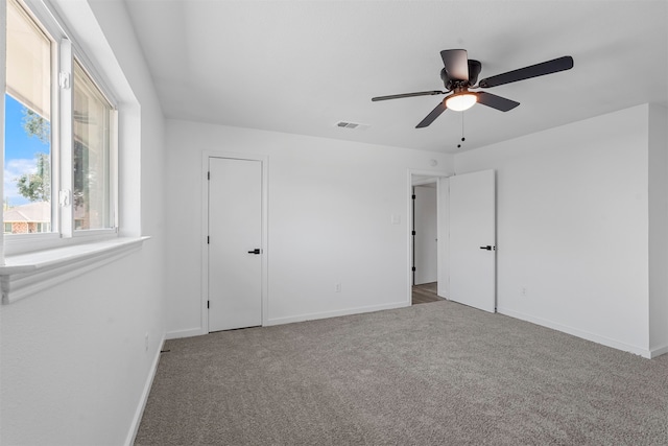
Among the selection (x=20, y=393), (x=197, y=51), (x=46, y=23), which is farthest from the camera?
(x=197, y=51)

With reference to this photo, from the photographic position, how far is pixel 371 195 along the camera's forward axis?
4812 mm

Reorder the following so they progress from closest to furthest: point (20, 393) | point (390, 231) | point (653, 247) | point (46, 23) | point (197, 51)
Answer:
1. point (20, 393)
2. point (46, 23)
3. point (197, 51)
4. point (653, 247)
5. point (390, 231)

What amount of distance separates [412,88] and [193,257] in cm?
293

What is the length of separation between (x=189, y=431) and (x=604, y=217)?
4294 millimetres

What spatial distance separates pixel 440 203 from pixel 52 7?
539cm

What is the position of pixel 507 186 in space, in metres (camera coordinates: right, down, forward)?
(2.41, -0.51, 4.57)

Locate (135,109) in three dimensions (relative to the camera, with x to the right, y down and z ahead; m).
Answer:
(-1.33, -0.76, 2.19)

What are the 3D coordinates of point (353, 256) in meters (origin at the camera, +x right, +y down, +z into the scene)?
(0.27, 0.48, 4.68)

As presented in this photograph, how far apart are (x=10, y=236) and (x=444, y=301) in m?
5.35

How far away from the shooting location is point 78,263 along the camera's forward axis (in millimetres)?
1084

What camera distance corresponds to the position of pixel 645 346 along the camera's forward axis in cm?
321

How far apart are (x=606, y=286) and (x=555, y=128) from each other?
1891 mm

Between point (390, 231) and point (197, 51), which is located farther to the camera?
point (390, 231)

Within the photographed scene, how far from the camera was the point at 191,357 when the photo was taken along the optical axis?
312 centimetres

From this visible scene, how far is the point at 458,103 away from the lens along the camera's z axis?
2385mm

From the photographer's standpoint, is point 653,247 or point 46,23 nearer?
point 46,23

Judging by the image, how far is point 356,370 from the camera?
9.45ft

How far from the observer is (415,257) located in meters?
6.91

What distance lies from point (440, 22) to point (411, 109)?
4.67ft

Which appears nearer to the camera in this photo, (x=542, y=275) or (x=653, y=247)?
(x=653, y=247)

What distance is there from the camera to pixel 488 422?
2.14m

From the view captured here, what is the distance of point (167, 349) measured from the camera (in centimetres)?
331
